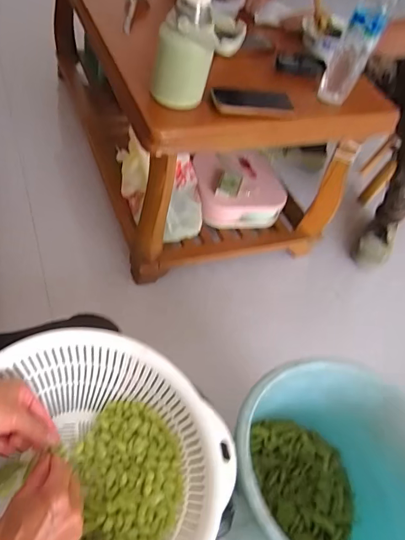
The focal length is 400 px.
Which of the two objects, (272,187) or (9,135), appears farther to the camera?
(9,135)

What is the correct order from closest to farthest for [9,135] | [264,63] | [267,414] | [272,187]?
[267,414], [264,63], [272,187], [9,135]

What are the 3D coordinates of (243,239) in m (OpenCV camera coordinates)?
(0.089, -0.070, 1.139)

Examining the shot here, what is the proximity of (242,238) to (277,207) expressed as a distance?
4.77 inches

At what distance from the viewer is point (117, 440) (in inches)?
16.14

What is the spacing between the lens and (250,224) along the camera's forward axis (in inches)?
46.41

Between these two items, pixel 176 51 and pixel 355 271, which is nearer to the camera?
pixel 176 51

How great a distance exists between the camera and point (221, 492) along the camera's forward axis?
0.357 metres

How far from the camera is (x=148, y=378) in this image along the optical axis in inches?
16.54

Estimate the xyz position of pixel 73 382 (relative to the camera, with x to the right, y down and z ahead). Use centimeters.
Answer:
(-15.6, 13.5, 43.8)

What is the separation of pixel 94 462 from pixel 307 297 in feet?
3.066

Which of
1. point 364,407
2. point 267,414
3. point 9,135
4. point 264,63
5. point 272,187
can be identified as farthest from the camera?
point 9,135

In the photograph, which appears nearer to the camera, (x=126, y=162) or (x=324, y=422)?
(x=324, y=422)

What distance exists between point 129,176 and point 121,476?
82.0 centimetres

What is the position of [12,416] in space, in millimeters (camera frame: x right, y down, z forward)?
(-177, 137, 328)

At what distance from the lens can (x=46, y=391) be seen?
425 mm

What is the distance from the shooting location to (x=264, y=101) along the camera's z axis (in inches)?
33.20

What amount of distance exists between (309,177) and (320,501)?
44.53 inches

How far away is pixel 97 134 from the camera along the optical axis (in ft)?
4.803

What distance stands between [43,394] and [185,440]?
0.170 metres

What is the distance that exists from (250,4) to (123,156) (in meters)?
0.436

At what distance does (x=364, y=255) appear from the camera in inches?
50.08

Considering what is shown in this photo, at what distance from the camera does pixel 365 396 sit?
0.703 m
